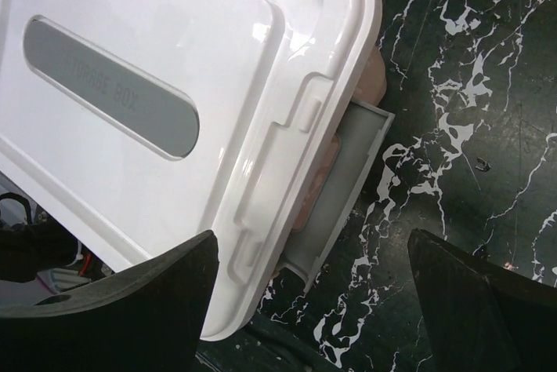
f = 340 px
Euclidean distance to the white lid at (252, 63) from fingertips:
8.2 cm
